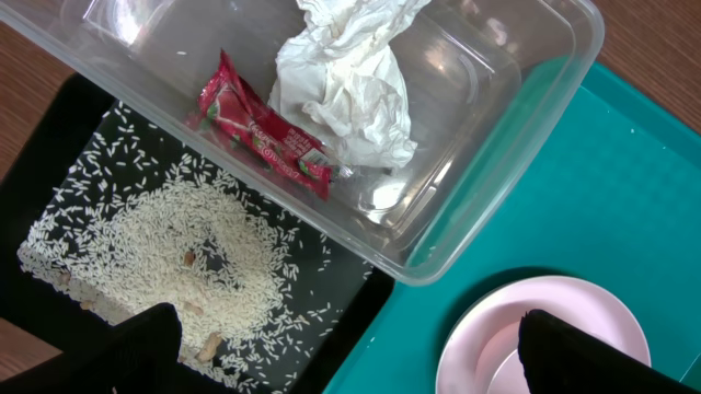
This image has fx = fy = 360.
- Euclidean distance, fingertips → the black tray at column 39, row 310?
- 32.1 cm
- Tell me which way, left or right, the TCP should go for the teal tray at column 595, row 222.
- Right
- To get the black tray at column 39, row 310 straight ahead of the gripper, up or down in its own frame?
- Down
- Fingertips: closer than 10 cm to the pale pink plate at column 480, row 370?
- No
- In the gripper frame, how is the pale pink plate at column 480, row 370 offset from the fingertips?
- Right 11.4 cm, then down 20.2 cm, then forward 14.2 cm
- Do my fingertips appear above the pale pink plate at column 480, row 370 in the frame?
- Yes
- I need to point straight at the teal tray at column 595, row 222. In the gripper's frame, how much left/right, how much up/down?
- Right 21.3 cm, then down 8.3 cm
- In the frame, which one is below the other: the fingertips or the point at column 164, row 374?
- The point at column 164, row 374
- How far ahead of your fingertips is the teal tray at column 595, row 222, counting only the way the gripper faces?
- 19.8 cm
